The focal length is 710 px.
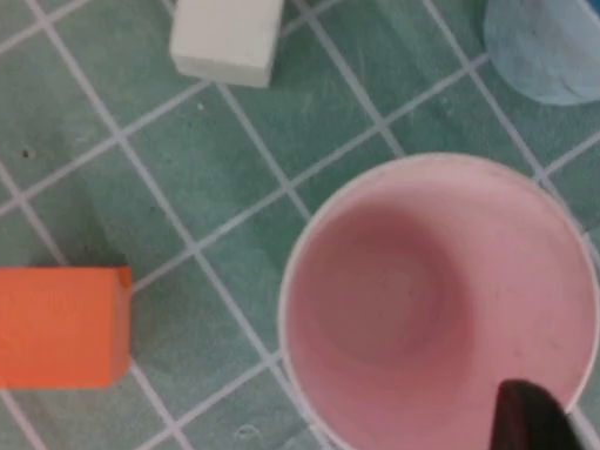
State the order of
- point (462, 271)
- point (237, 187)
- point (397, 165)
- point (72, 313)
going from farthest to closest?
point (237, 187) > point (462, 271) > point (72, 313) > point (397, 165)

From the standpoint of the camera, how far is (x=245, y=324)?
10.23 inches

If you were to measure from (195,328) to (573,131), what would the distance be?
162mm

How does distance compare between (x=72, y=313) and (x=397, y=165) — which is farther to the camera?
(x=72, y=313)

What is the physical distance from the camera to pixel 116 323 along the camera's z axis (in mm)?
231

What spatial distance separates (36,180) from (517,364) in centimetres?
17.6

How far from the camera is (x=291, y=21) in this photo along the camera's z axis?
0.27 meters

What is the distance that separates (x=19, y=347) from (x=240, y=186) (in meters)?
0.09

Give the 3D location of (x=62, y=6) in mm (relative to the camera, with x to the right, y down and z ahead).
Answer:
(-88, -81, 264)

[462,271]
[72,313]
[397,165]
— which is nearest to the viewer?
[397,165]

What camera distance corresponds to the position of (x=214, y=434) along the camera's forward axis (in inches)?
10.06

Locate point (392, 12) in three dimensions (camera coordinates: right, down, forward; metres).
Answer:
(0.036, -0.082, 0.276)

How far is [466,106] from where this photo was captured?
274 millimetres

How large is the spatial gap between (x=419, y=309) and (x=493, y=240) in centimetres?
5.7

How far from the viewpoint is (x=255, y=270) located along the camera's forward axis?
0.26 meters

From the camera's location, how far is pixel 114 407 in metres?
0.25

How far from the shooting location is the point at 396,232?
25.9 centimetres

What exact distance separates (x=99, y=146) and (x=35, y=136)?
0.02 meters

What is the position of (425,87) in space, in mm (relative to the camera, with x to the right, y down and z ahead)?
(48, -53, 273)

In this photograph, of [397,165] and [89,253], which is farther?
[89,253]

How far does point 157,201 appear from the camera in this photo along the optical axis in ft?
0.86

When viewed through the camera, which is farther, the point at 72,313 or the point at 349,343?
the point at 349,343

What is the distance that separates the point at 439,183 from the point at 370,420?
70mm
